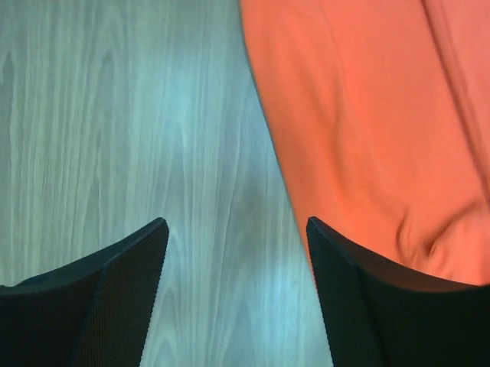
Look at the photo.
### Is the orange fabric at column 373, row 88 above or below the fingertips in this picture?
above

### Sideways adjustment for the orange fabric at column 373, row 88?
10.9 cm to the right

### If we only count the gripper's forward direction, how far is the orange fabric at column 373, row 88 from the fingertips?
13.5 cm

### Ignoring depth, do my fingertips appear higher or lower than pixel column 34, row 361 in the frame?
higher

